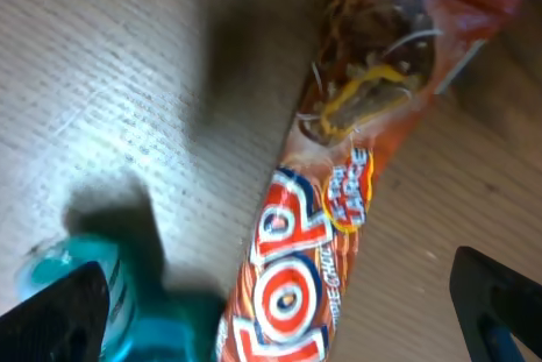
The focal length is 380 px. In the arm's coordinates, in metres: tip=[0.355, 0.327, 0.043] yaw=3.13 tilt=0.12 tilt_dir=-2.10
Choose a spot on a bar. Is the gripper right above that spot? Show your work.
Bar: pixel (343, 211)
Spot straight below the gripper: (264, 233)
Offset right in the image ≈ 0.026 m
Offset up in the image ≈ 0.003 m
Image right, in the arm's axes = (cos(yaw), sin(yaw)) = (cos(3.13), sin(3.13)) = (-1.000, 0.012)
Image up, in the arm's axes = (-sin(yaw), cos(yaw)) = (-0.012, -1.000)
Move = offset right × image right + offset up × image up = 0.026 × (-1.000, 0.012) + 0.003 × (-0.012, -1.000) = (-0.026, -0.003) m
Target = tip + move = (0.355, 0.327) + (-0.026, -0.003) = (0.329, 0.324) m
Distance to move = √((-0.026)² + (-0.003)²) = 0.026 m
Lined up (within 0.02 m)? 0.026 ≥ 0.02, so no
